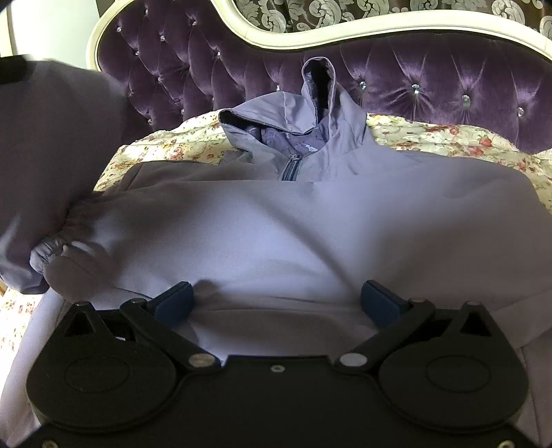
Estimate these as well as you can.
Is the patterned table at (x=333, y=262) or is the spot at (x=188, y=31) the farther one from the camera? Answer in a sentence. I can't spot any patterned table.
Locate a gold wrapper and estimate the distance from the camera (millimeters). I can't answer that: there isn't a gold wrapper in the photo.
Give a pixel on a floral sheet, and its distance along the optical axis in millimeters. (x=448, y=137), 272 millimetres
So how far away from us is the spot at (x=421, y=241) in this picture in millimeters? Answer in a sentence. The distance between the lens and the spot at (x=421, y=241) is 129 millimetres.
